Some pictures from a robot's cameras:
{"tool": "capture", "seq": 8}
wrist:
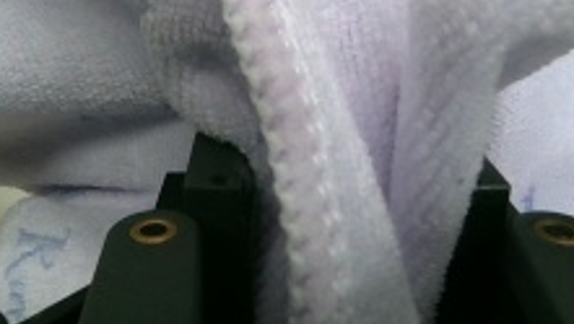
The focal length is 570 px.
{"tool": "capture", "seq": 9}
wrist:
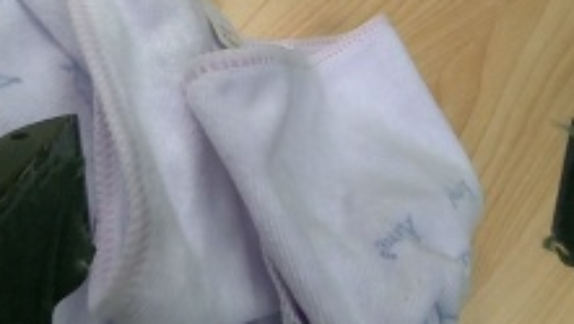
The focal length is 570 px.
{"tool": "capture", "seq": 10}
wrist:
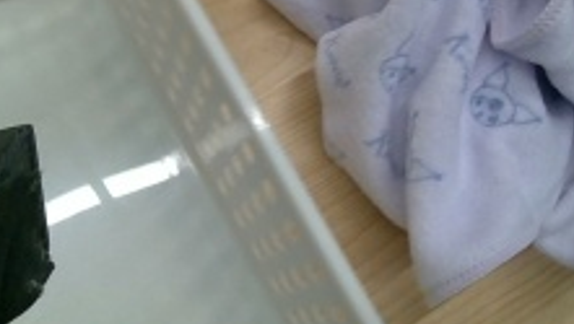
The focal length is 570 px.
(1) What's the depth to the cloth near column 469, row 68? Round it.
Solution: The camera's distance to the cloth near column 469, row 68 comes out to 22 cm.
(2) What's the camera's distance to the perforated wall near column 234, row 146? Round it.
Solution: The perforated wall near column 234, row 146 has a depth from the camera of 20 cm.
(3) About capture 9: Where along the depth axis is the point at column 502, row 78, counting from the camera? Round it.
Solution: The picture puts the point at column 502, row 78 at a depth of 31 cm.
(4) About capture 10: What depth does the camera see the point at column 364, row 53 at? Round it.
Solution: In camera coordinates, the point at column 364, row 53 has a depth of 22 cm.
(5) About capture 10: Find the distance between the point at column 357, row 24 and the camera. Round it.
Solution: The point at column 357, row 24 has a depth from the camera of 23 cm.
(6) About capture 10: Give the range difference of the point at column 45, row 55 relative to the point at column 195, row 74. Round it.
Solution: Relative to the point at column 195, row 74, the point at column 45, row 55 is further back by 5 cm.
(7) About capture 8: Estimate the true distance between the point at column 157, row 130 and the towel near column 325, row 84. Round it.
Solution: The point at column 157, row 130 and the towel near column 325, row 84 sit about 4 cm from each other.
